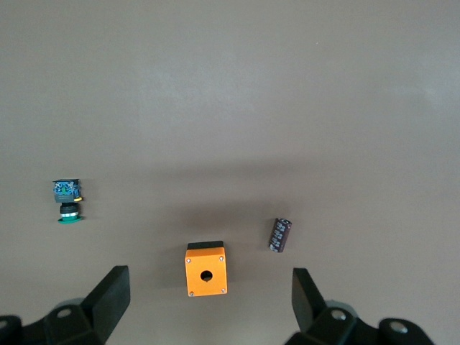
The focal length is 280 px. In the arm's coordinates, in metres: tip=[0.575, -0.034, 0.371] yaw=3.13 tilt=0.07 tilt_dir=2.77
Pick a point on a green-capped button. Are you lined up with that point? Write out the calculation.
Green-capped button: pixel (67, 201)
Spot straight below the gripper: (211, 177)
Error right in the picture ≈ -0.254 m
Error up in the picture ≈ -0.033 m
Picture right, in the arm's axes = (cos(yaw), sin(yaw)) = (cos(3.13), sin(3.13)) = (-1.000, 0.012)
Picture up, in the arm's axes = (-sin(yaw), cos(yaw)) = (-0.012, -1.000)
Move = error right × picture right + error up × picture up = -0.254 × (-1.000, 0.012) + (-0.033) × (-0.012, -1.000) = (0.254, 0.030) m
Target = tip + move = (0.575, -0.034) + (0.254, 0.030) = (0.829, -0.004) m
Distance to move = √(0.254² + 0.030²) = 0.256 m
Lined up (within 0.02 m)? 0.256 ≥ 0.02, so no
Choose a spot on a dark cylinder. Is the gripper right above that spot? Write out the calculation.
Dark cylinder: pixel (282, 233)
Spot straight below the gripper: (211, 177)
Error right in the picture ≈ 0.135 m
Error up in the picture ≈ -0.109 m
Picture right, in the arm's axes = (cos(yaw), sin(yaw)) = (cos(3.13), sin(3.13)) = (-1.000, 0.012)
Picture up, in the arm's axes = (-sin(yaw), cos(yaw)) = (-0.012, -1.000)
Move = error right × picture right + error up × picture up = 0.135 × (-1.000, 0.012) + (-0.109) × (-0.012, -1.000) = (-0.134, 0.111) m
Target = tip + move = (0.575, -0.034) + (-0.134, 0.111) = (0.441, 0.077) m
Distance to move = √((-0.134)² + 0.111²) = 0.174 m
Lined up (within 0.02 m)? 0.174 ≥ 0.02, so no
